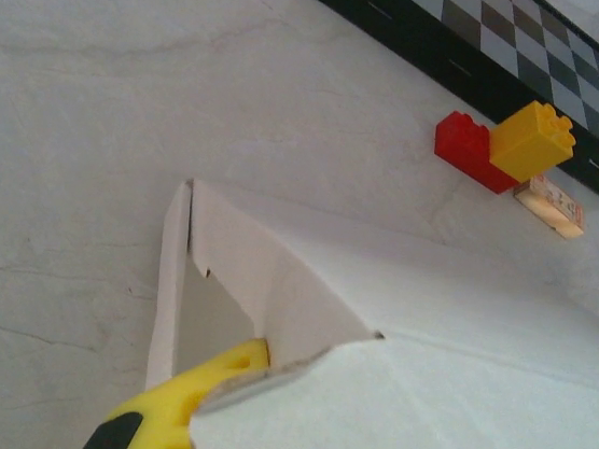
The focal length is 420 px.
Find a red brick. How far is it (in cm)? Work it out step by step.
Location: (467, 148)
Opposite edges: (465, 174), (488, 136)
Span in the image = √((488 - 465)² + (174 - 136)²) = 44 px
Actual span ≈ 3.1 cm
Distance = focal length × actual span / span in the image = 420 × 3.1 / 44 = 29.6 cm
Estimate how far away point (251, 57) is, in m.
0.264
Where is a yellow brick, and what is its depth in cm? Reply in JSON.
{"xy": [531, 140], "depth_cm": 27.4}
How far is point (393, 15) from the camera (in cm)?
31.7
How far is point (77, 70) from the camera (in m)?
0.205
